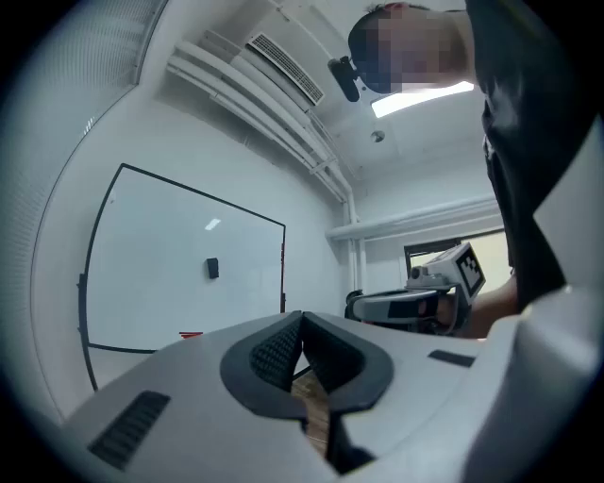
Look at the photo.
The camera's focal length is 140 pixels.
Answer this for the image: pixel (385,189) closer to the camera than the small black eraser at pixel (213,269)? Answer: No
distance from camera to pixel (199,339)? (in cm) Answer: Somewhere near 6.0 cm.
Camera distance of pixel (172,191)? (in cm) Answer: Approximately 62.0 cm.
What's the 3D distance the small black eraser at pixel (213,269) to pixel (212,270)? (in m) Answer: Close to 0.008 m.
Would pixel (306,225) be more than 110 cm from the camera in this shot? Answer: Yes
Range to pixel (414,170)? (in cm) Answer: It's about 205.1 cm away.
